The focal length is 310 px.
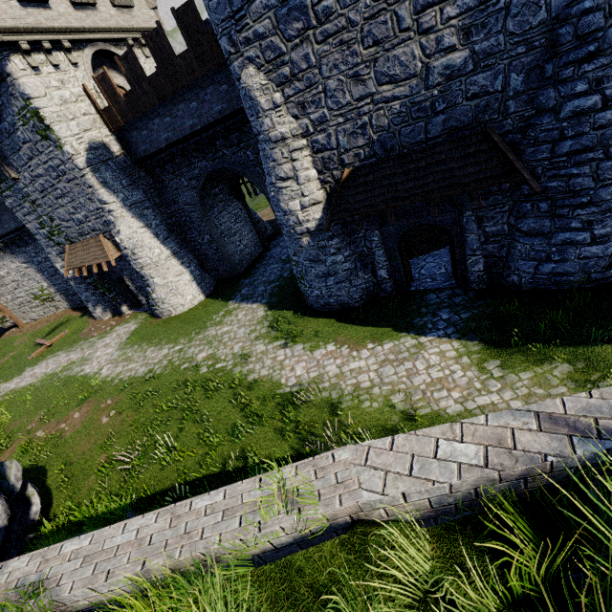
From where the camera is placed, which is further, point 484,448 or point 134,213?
point 134,213

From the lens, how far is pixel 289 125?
10242mm

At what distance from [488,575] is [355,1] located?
1125cm

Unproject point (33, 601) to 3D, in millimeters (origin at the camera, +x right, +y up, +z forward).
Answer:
(-2509, -2721, 2822)

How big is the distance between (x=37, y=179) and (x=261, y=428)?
18.9 m

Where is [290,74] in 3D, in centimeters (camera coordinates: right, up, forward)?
(-49, 713, 941)

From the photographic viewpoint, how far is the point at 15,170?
17.3m

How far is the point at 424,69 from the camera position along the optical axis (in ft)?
26.9

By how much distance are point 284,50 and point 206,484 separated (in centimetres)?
1274

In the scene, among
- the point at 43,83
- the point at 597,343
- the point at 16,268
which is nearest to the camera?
the point at 597,343

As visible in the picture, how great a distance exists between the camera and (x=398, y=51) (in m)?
8.16

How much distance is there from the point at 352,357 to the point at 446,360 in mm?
3024

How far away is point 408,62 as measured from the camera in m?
8.22

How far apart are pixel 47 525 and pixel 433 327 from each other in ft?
43.3

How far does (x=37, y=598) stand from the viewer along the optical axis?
2832mm

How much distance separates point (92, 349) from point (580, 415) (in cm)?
2385

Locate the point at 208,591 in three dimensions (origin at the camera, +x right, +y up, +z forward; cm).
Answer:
(-73, -214, 229)

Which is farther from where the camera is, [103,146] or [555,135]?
[103,146]

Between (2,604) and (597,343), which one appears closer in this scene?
(2,604)

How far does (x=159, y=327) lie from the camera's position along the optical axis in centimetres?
1886

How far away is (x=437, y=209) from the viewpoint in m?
9.37

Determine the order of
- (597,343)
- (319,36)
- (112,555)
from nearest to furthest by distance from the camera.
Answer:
(112,555) < (597,343) < (319,36)

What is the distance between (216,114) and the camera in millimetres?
13898
